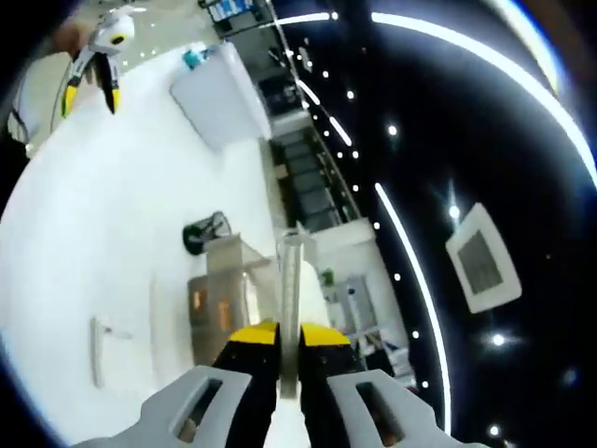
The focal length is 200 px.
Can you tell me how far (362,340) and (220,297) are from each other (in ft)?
16.445

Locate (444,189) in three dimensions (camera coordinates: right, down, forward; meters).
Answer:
(2.021, -0.542, 2.031)

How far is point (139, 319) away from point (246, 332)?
0.905 feet

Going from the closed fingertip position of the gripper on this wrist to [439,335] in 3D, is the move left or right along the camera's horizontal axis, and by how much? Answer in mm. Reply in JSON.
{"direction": "right", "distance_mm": 2517}

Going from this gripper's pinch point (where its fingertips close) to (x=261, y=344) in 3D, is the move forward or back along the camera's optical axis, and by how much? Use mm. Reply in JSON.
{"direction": "back", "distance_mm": 45}

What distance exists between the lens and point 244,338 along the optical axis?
0.087m

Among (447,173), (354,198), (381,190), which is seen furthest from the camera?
(354,198)

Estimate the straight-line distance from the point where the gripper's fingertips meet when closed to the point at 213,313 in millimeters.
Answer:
152

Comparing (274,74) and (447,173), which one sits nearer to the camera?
(447,173)

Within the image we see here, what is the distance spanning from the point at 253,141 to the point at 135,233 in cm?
155.4

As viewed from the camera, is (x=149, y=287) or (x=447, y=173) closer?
(x=149, y=287)

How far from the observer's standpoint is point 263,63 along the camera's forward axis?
15.182ft

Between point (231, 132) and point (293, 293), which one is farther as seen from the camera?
point (231, 132)

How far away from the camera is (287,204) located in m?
5.615

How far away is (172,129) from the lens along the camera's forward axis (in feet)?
1.486

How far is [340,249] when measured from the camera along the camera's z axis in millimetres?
5410

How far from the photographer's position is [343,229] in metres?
5.429

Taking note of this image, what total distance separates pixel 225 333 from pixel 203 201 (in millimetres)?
466

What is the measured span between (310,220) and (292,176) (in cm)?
142.5

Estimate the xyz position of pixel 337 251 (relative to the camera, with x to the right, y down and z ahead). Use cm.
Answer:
(123.4, 58.8, 542.5)

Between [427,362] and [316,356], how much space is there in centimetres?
532.5

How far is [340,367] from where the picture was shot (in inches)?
2.51

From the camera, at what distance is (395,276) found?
14.891 feet

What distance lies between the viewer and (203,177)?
0.600m

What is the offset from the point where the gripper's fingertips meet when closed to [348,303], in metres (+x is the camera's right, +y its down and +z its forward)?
(1.431, 1.856, 4.645)

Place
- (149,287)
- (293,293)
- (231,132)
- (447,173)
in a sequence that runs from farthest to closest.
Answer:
(447,173), (231,132), (149,287), (293,293)

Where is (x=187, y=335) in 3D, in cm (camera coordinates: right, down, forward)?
(-21.3, 21.1, 31.5)
